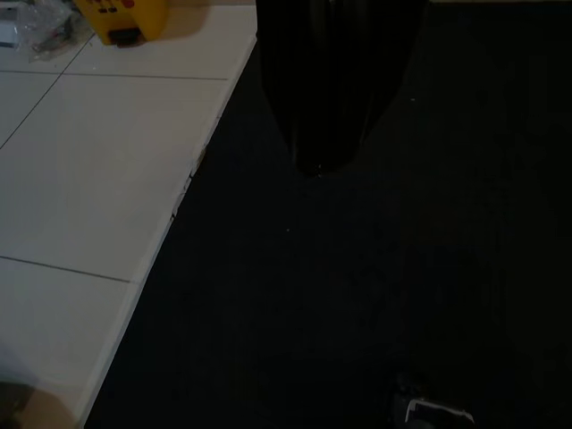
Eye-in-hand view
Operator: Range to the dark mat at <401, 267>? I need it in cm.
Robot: Roughly 38.4 centimeters.
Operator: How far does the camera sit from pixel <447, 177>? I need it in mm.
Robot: 436 millimeters or so.
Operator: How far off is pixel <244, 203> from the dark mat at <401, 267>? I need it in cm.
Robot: I'd say 20.4 centimeters.
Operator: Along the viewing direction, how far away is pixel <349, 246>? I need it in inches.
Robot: Its depth is about 16.0 inches.
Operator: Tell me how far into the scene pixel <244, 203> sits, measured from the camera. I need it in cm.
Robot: It's roughly 46.1 centimeters from the lens.
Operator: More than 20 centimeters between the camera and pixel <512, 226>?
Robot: Yes.
